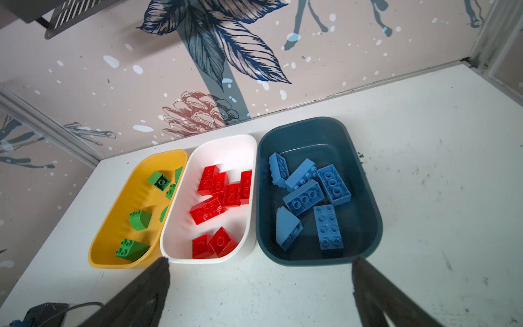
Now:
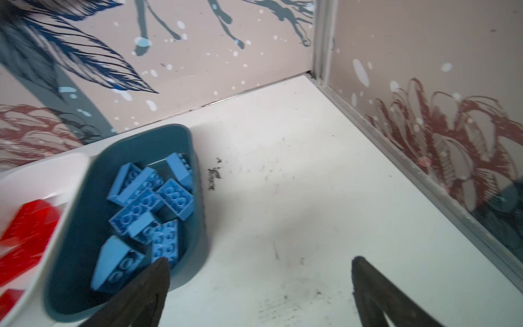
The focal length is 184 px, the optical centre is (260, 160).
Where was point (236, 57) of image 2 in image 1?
[378, 46]
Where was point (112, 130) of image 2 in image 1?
[247, 114]
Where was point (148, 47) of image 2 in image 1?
[296, 42]
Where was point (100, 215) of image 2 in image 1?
[267, 187]
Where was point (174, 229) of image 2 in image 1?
[333, 212]
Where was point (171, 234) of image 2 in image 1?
[332, 217]
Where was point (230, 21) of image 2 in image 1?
[384, 8]
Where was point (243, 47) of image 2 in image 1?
[389, 35]
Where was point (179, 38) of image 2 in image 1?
[326, 30]
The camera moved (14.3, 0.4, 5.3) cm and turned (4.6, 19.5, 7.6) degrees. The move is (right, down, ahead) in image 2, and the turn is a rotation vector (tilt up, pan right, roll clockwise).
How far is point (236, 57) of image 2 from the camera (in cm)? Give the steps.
Match in image 1: (378, 46)
Lens distortion: small, but non-square pixels can throw off triangulation
Depth ≈ 45.9 cm
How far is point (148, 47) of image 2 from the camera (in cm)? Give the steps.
Match in image 1: (296, 42)
Lens distortion: small, but non-square pixels can throw off triangulation
Depth ≈ 39.6 cm
